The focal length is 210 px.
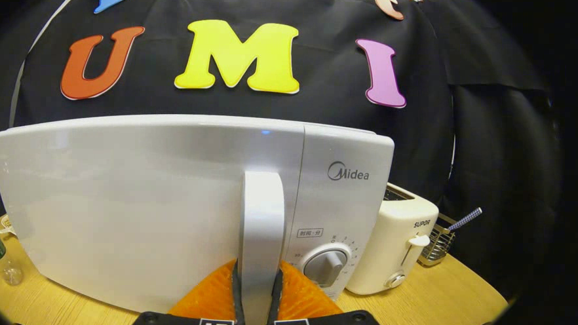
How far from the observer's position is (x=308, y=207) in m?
0.122

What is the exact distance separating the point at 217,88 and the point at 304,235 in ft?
1.679

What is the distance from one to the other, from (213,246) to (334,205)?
0.080 m

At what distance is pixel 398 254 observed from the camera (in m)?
0.205

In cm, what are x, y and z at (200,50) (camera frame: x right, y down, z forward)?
(-23.3, -36.9, 47.5)

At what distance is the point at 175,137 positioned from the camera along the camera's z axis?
0.324ft

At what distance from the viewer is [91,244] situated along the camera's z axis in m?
0.092

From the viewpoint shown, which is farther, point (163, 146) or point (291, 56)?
point (291, 56)

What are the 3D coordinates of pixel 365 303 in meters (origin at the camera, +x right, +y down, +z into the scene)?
(0.117, 0.214, 0.215)

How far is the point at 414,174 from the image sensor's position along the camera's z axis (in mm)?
634

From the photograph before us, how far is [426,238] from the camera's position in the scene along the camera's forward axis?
7.82 inches

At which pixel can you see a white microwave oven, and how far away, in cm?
[149, 201], 10.0 cm

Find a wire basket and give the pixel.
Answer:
[439, 246]

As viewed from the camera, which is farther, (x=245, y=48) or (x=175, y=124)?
(x=245, y=48)

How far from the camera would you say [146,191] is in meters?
0.099

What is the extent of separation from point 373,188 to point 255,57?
54.5 centimetres

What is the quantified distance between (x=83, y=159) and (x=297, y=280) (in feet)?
0.519

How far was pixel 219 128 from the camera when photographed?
0.104 meters

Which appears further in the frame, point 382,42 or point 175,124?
point 382,42

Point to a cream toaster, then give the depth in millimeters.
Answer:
(394, 240), 197 millimeters
